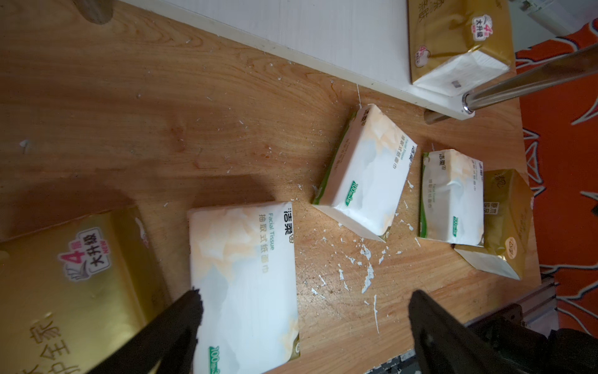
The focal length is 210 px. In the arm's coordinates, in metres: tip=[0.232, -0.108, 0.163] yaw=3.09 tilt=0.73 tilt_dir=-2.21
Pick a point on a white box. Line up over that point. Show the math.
White box: at (241, 239)
Spot straight below the gripper: (254, 257)
Offset right in the image ≈ -0.011 m
Offset up in the image ≈ 0.015 m
Image right, in the arm's axes = (cos(yaw), sin(yaw)) = (cos(3.09), sin(3.09)) = (-0.999, 0.052)
Image up, in the arm's axes = (-sin(yaw), cos(yaw)) = (-0.052, -0.999)
Move = offset right × image right + offset up × image up = -0.011 × (-0.999, 0.052) + 0.015 × (-0.052, -0.999) = (0.010, -0.016) m
Goal = tip + move = (0.232, -0.108) + (0.010, -0.016) = (0.242, -0.124) m
Distance to move = √(0.010² + (-0.016)²) = 0.019 m
Lined up to begin with (within 0.02 m)? 0.019 < 0.02, so yes
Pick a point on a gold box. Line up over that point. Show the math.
Gold box: at (84, 291)
Spot straight below the gripper: (254, 257)
Offset right in the image ≈ -0.101 m
Offset up in the image ≈ -0.004 m
Image right, in the arm's axes = (cos(yaw), sin(yaw)) = (cos(3.09), sin(3.09)) = (-0.999, 0.052)
Image up, in the arm's axes = (-sin(yaw), cos(yaw)) = (-0.052, -0.999)
Move = offset right × image right + offset up × image up = -0.101 × (-0.999, 0.052) + (-0.004) × (-0.052, -0.999) = (0.101, -0.001) m
Goal = tip + move = (0.232, -0.108) + (0.101, -0.001) = (0.333, -0.109) m
Distance to move = √(0.101² + (-0.001)²) = 0.101 m
Lined up to begin with (within 0.02 m)? 0.101 ≥ 0.02, so no
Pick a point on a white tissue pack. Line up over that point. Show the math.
White tissue pack: at (451, 212)
Spot straight below the gripper: (254, 257)
Offset right in the image ≈ 0.281 m
Offset up in the image ≈ 0.032 m
Image right, in the arm's axes = (cos(yaw), sin(yaw)) = (cos(3.09), sin(3.09)) = (-0.999, 0.052)
Image up, in the arm's axes = (-sin(yaw), cos(yaw)) = (-0.052, -0.999)
Move = offset right × image right + offset up × image up = 0.281 × (-0.999, 0.052) + 0.032 × (-0.052, -0.999) = (-0.282, -0.017) m
Goal = tip + move = (0.232, -0.108) + (-0.282, -0.017) = (-0.050, -0.125) m
Distance to move = √((-0.282)² + (-0.017)²) = 0.283 m
Lined up to begin with (within 0.02 m)? 0.283 ≥ 0.02, so no
